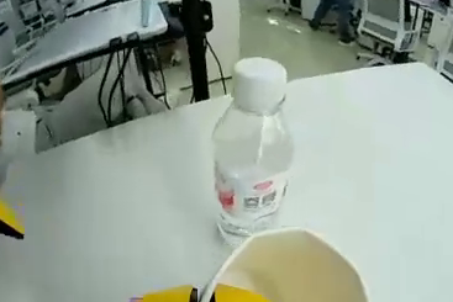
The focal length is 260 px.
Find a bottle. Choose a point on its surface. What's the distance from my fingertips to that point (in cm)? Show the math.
Where the fingertips would meet: at (215, 275), depth: about 12.8 cm
Bottle: at (252, 142), depth: about 15.5 cm
Ahead = object depth - fingertip depth = 15.5 - 12.8 = 2.7 cm
Right of the fingertips: about 2.4 cm
Down from the fingertips: about -7.1 cm
Total distance = sqrt(ahead^2 + right^2 + down^2) = sqrt(2.7^2 + 2.4^2 + (-7.1)^2) = 8.0 cm
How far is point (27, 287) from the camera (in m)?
0.22
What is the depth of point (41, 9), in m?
3.21
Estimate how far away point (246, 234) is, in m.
0.22
